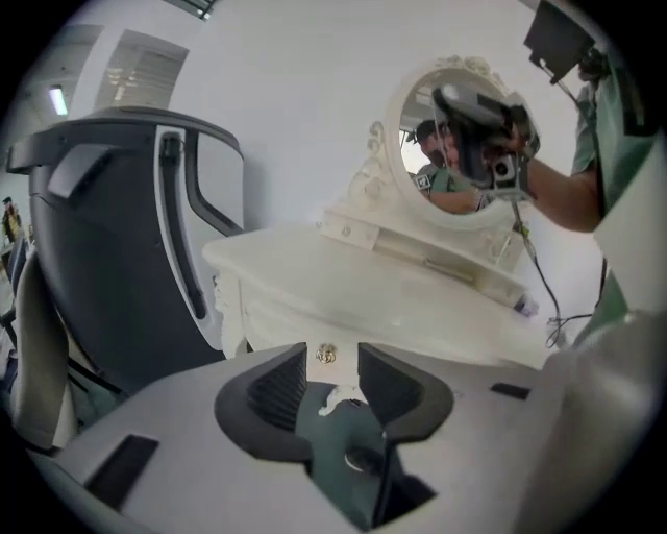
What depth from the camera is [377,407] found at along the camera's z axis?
0.224 ft

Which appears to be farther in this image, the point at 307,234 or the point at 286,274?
the point at 307,234

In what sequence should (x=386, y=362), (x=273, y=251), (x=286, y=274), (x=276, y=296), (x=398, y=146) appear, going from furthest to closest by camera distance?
(x=398, y=146)
(x=273, y=251)
(x=286, y=274)
(x=276, y=296)
(x=386, y=362)

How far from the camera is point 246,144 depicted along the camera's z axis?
586mm

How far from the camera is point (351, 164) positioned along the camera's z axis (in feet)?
1.590

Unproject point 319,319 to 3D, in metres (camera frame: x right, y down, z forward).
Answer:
(-0.016, 0.071, 0.203)

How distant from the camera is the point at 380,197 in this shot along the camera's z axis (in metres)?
0.491

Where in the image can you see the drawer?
(278, 318)

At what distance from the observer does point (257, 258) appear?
27.0cm

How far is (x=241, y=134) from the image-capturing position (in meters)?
0.575

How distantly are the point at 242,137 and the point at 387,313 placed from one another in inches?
37.27

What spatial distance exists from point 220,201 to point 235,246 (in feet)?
0.827

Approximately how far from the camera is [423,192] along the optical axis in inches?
18.07

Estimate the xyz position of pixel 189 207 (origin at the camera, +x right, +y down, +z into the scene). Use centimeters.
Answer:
(-36.5, -15.4, 30.7)

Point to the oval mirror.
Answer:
[419,156]

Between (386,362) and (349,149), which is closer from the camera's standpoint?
(386,362)

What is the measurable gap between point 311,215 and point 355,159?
0.266 meters

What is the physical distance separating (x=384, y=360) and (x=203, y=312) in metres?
0.591

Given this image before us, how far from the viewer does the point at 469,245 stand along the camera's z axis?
17.17 inches
